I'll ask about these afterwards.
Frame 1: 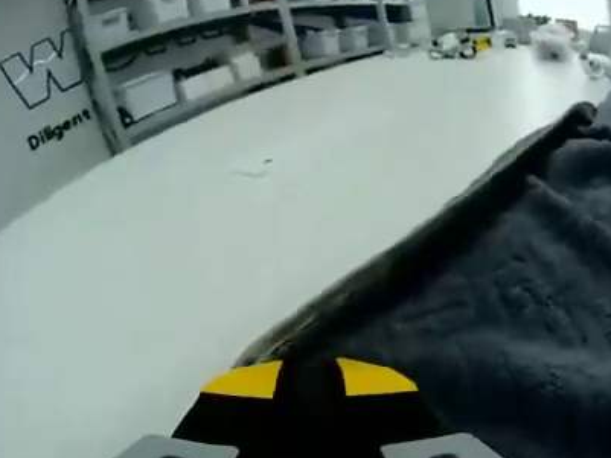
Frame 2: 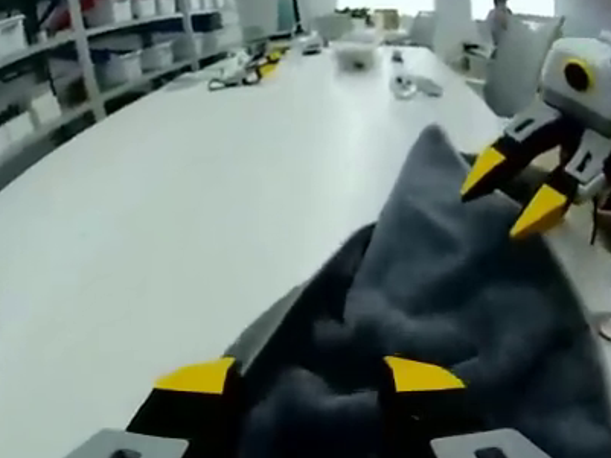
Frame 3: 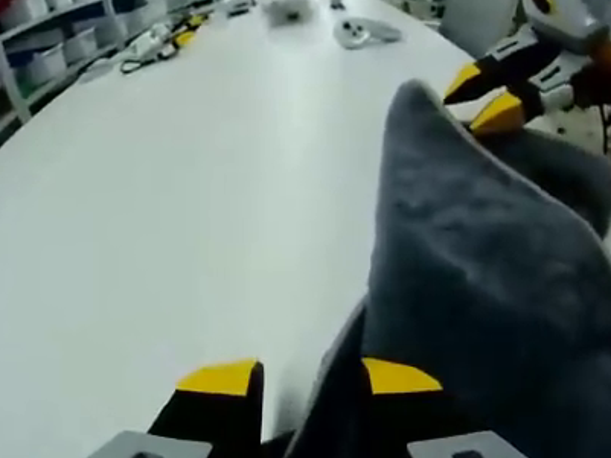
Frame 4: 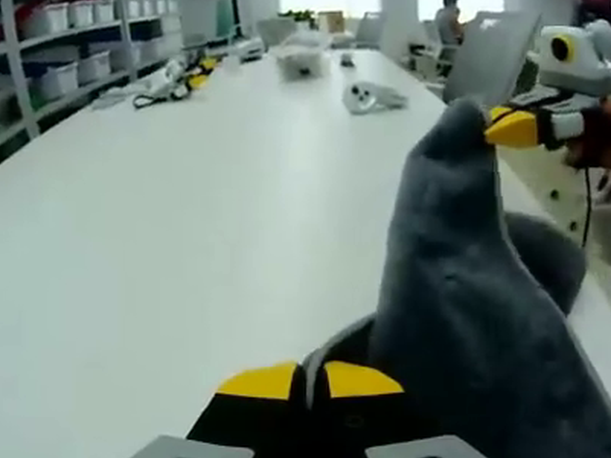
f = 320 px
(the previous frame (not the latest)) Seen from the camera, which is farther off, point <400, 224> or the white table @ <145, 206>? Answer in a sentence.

The white table @ <145, 206> sits farther back.

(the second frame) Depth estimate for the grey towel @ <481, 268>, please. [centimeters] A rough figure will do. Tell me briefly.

22 cm or so.

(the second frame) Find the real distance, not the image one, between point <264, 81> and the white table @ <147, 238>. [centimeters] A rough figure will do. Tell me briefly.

Close to 79 cm.

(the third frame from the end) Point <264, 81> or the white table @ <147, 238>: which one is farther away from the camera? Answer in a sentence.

Point <264, 81> is the more distant one.

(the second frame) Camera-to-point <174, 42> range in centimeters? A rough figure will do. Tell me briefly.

292 cm from the camera.

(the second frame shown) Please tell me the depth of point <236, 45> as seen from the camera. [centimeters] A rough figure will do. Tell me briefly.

Depth: 406 cm.

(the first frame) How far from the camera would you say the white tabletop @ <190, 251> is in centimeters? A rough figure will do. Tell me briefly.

Looks like 24 cm.

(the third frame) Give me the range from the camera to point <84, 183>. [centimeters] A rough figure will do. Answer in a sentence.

Its depth is about 31 cm.

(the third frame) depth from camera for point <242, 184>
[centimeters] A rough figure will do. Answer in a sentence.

I'd say 26 cm.

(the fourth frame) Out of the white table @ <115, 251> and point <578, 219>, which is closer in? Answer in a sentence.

The white table @ <115, 251> is closest.

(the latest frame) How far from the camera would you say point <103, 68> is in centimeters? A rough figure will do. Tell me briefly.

Estimated at 236 cm.

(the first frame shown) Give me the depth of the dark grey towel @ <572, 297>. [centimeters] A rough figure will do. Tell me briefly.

Depth: 12 cm.

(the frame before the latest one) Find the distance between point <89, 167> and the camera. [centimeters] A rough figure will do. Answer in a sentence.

I'd say 34 cm.

